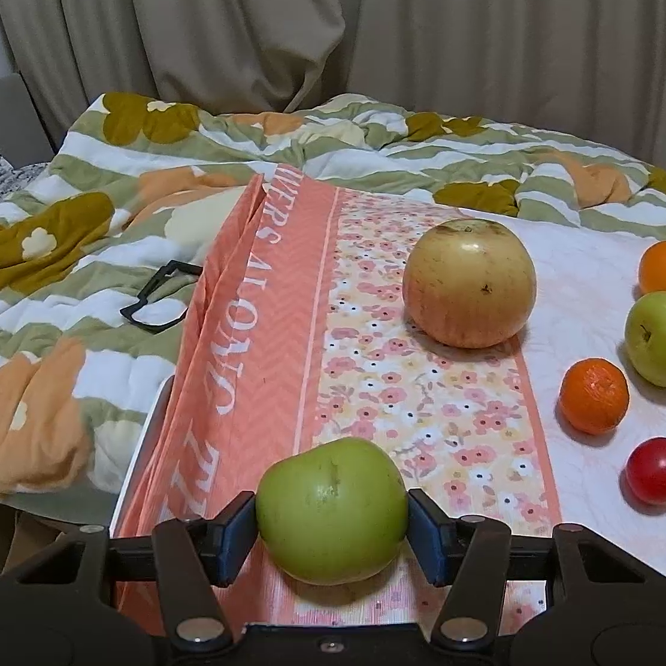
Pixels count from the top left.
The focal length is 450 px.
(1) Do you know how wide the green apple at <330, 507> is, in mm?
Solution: 47 mm.
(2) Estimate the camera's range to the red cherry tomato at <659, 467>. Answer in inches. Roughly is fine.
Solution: 6 in.
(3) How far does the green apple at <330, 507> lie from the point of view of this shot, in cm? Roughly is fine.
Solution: 13 cm.
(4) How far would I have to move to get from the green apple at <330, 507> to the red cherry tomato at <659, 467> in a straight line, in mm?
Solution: 145 mm.
